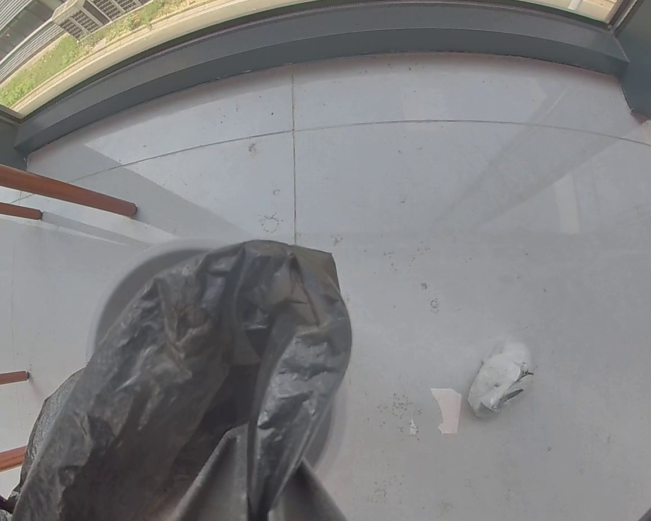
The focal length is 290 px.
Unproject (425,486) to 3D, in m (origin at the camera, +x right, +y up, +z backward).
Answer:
(0.170, -0.336, -0.373)

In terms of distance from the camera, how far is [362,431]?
1.291 feet

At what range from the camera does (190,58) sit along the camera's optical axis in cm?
43.0

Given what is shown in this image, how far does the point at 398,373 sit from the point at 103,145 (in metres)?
0.725

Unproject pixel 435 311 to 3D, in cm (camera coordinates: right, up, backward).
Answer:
(15.6, -6.9, -40.5)

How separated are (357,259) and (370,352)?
132 millimetres

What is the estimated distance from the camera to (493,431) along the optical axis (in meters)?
0.374

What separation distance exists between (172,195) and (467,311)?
509mm

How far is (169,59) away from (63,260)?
486mm

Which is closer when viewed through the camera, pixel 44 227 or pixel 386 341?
pixel 386 341

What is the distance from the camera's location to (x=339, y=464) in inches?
15.34

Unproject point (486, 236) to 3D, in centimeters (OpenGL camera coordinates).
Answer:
(23.3, 3.6, -40.8)

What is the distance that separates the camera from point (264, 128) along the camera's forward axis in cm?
46.1

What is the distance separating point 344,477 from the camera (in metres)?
0.385

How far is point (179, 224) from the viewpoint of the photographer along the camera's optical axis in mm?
459

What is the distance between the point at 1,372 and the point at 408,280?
1.084 metres

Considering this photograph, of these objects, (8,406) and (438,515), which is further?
(8,406)

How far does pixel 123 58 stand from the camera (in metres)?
0.442

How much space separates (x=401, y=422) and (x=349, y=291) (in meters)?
0.205

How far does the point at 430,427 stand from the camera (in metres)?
0.385

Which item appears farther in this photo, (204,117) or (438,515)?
(204,117)
